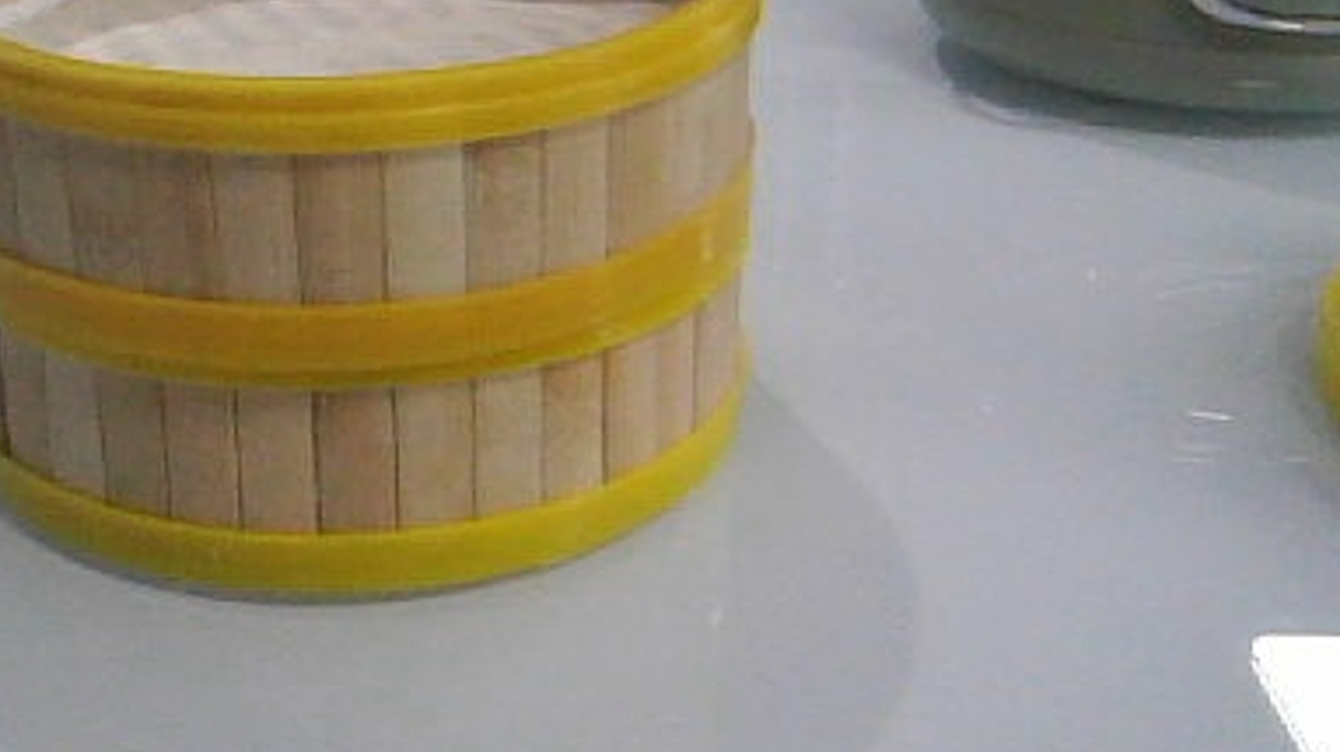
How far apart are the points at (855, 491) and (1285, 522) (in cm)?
10.6
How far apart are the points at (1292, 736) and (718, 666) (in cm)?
11.9
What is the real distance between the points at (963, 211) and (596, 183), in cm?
29.2
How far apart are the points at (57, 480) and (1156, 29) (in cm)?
46.6
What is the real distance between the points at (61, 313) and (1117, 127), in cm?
48.6
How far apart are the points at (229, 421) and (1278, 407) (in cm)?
30.0
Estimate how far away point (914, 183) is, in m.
0.65
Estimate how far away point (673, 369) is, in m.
0.42
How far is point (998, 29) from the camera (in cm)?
70.8
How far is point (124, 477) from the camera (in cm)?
40.2
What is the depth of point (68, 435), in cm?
40.7
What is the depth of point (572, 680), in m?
0.38
